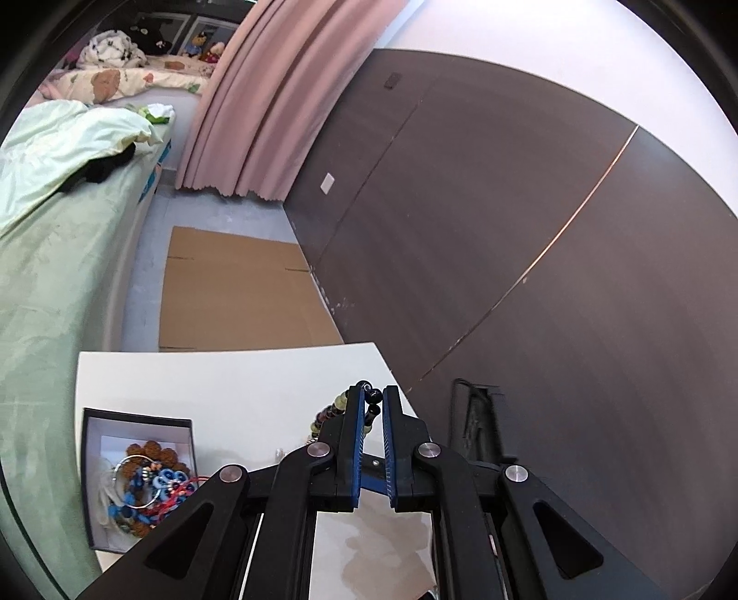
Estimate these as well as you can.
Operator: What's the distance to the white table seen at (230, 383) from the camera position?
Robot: Depth: 29.7 centimetres.
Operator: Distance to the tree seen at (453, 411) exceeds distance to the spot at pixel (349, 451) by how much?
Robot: I can't spot any tree.
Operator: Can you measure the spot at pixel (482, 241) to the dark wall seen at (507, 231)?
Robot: That's roughly 7.8 centimetres.
